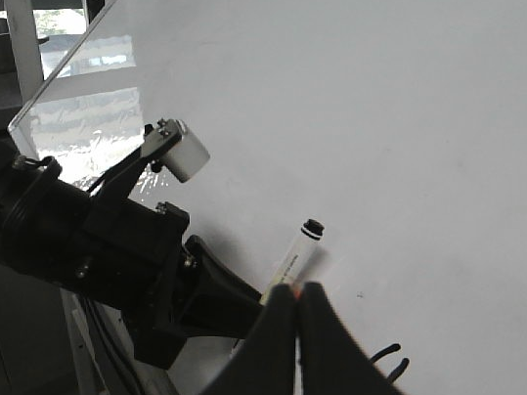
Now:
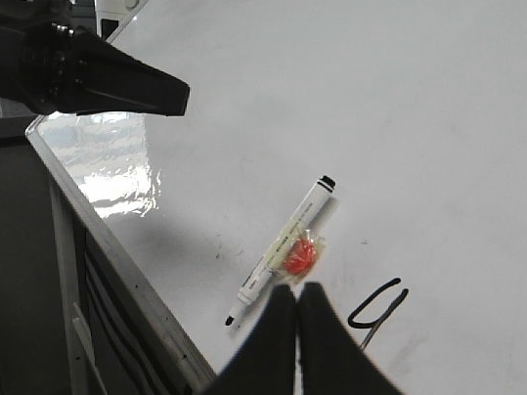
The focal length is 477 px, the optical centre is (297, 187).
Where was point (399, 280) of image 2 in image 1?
[398, 346]
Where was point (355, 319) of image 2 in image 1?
hidden
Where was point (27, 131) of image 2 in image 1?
[11, 126]
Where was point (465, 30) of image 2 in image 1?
[476, 44]
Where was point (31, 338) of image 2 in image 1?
[32, 328]
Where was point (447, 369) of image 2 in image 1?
out of view
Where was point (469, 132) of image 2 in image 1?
[479, 172]
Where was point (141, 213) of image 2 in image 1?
hidden
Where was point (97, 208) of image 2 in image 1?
hidden
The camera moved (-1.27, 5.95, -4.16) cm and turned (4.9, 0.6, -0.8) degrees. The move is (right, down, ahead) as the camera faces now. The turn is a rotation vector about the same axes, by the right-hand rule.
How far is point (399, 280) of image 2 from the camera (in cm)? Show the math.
Match in image 1: (398, 346)
Lens distortion: small
With the camera's turn undone = (398, 346) rotated by (-4.9, -0.6, 0.8) degrees = (393, 394)
Disparity in y = 394 - 280 = 114 px
Pixels from centre = 394 - 187 = 207 px
Depth = (focal length * move down - pixels from centre * move ahead) / disparity = (477 * 5.95 - 207 * (-4.16)) / 114 = (2838.15 - (-861.12)) / 114 = 3699.27 / 114 = 32.4 cm
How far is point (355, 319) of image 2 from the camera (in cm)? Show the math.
Match in image 1: hidden, so can't triangulate
Depth ~ 32.9 cm
